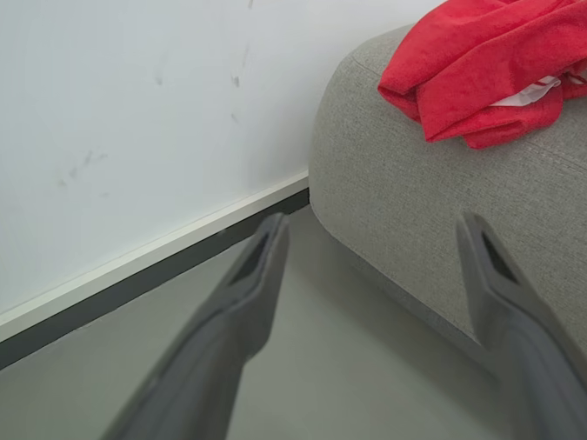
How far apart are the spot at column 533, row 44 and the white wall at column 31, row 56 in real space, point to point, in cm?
41.6 cm

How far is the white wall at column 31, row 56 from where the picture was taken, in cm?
39.6 cm

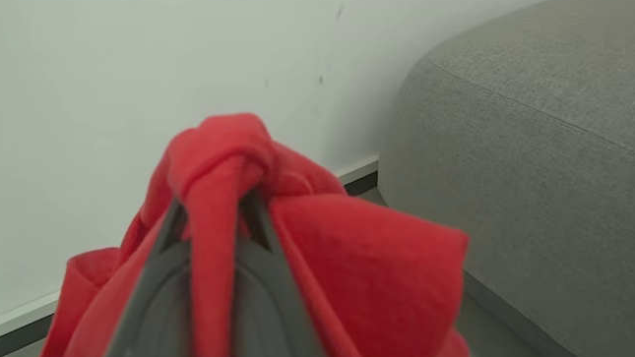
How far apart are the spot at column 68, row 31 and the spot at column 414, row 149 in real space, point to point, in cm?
43.0 cm

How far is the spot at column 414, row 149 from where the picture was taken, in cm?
62.5 cm

